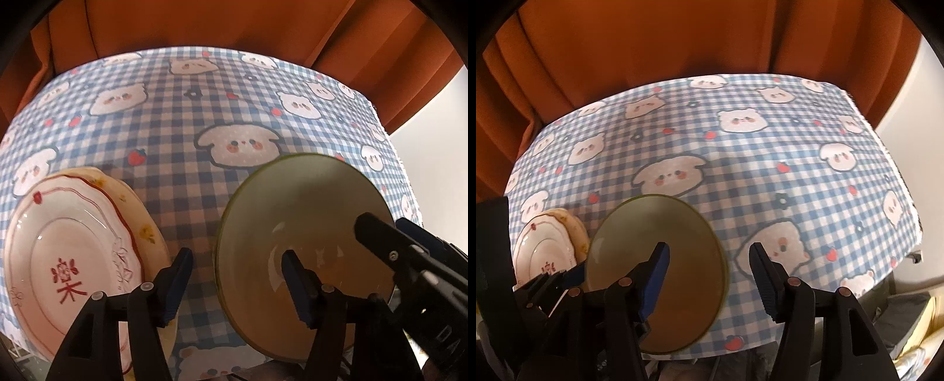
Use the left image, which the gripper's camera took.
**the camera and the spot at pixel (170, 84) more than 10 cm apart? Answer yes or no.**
Yes.

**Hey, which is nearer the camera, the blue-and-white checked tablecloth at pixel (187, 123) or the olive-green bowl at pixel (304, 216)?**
The olive-green bowl.

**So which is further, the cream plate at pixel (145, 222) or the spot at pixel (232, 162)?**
The spot at pixel (232, 162).

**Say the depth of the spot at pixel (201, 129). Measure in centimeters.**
Roughly 21.9 cm.

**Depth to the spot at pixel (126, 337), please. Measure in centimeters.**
Roughly 8.4 cm.

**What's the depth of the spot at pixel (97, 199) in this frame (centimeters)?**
Roughly 10.7 cm.

